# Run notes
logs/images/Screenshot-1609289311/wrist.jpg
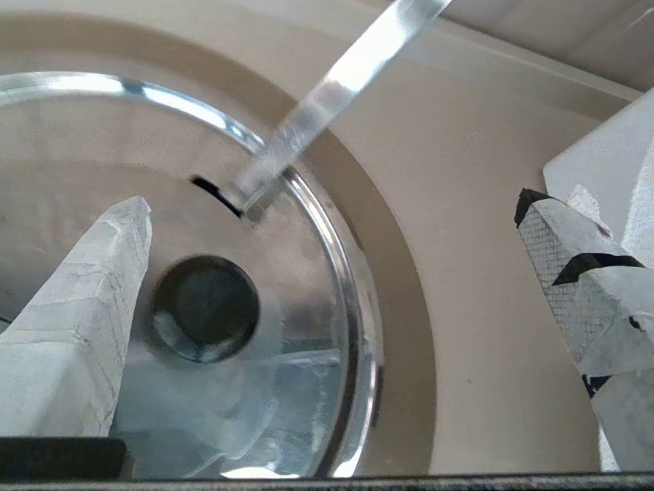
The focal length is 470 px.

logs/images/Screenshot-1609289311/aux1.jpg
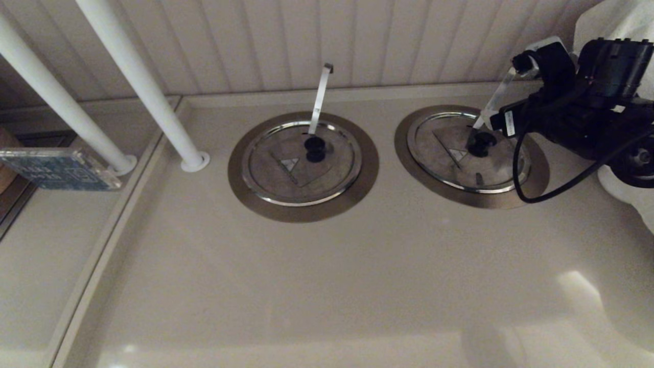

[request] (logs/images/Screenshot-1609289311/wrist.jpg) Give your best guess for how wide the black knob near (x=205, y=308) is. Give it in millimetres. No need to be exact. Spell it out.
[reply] forty-six millimetres
